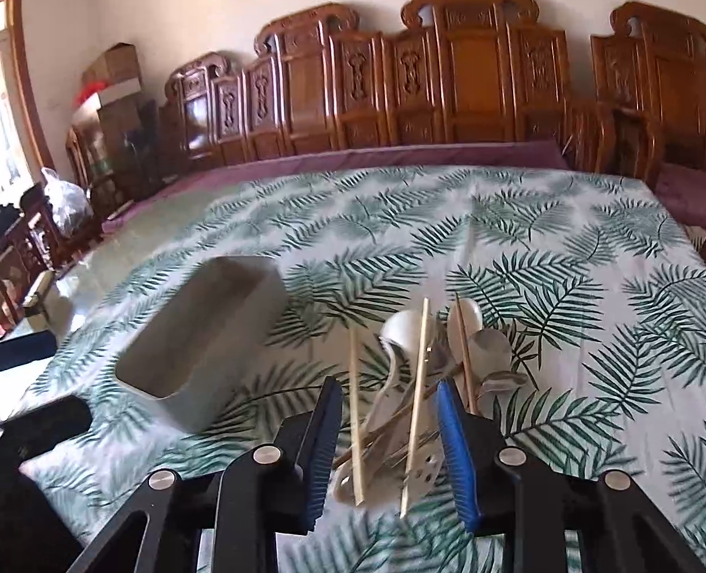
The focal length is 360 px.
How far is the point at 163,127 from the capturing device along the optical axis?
5.733 feet

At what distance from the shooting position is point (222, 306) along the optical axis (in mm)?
428

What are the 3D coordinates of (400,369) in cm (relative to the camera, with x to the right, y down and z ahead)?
(3.8, 6.8, 28.3)

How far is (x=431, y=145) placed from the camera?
119.6cm

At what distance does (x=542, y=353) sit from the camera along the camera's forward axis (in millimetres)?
273

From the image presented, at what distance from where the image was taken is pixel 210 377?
286 millimetres

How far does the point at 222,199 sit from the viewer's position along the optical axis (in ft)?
2.658

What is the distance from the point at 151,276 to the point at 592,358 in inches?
25.98

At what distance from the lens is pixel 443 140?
1221mm

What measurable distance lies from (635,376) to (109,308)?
2.390 feet

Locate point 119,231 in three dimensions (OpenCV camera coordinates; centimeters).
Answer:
(-70.6, -17.1, 89.0)

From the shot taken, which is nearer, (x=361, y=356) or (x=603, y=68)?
(x=361, y=356)

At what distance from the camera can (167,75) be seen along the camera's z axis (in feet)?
5.268

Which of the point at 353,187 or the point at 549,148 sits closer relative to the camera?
the point at 353,187

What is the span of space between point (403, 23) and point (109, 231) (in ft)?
5.341

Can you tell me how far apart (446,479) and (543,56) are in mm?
1344

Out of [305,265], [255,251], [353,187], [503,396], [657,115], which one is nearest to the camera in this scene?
[503,396]
